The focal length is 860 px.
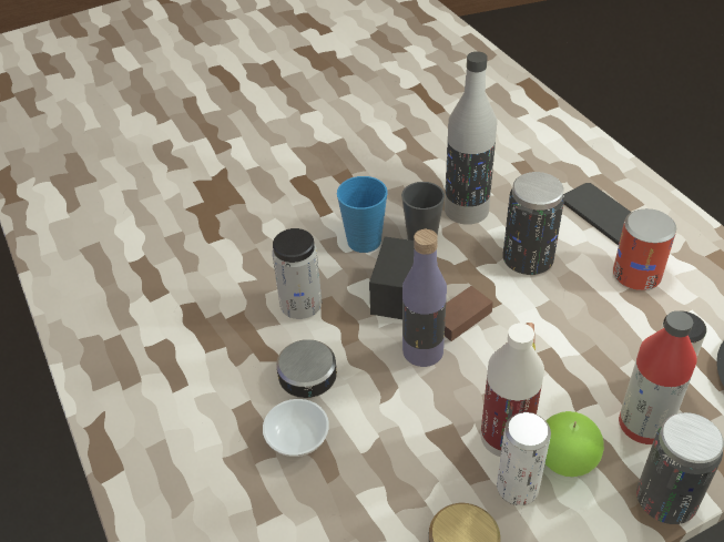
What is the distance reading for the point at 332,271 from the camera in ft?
4.593

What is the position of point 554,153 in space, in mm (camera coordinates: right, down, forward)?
(353, -215, 1591)

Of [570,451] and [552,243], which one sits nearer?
[570,451]

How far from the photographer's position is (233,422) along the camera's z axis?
120.0 cm

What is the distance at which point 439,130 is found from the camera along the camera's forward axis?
165.3 centimetres

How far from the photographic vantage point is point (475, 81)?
1.290 m

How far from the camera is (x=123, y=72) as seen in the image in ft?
6.036

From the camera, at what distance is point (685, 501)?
40.56 inches

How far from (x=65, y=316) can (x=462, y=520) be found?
700 millimetres

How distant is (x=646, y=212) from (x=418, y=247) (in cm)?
41.0

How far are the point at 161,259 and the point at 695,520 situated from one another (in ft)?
2.907

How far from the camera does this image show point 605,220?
145.0cm

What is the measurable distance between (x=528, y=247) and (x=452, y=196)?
0.173 meters

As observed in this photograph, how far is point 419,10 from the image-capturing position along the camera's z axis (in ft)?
6.474

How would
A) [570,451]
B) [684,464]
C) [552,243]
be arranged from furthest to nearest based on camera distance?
[552,243] > [570,451] > [684,464]

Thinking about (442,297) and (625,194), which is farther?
(625,194)

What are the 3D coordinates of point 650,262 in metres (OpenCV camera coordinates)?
(0.428, -0.013, 1.298)
